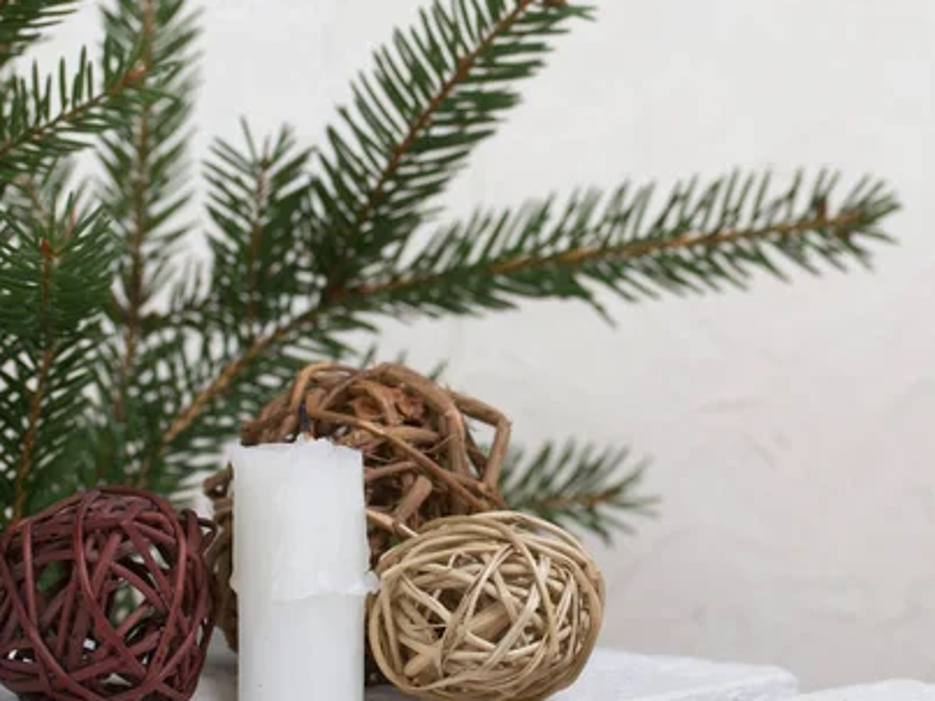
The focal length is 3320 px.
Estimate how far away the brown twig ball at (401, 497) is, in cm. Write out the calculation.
Endpoints: (211, 564), (502, 412)
Real size ≈ 12.2 cm
Size in pixels = √((502 − 211)² + (564 − 412)²) = 328 px
Depth = focal length × real size ÷ size in pixels = 3320 × 12.2 ÷ 328 = 123.5 cm
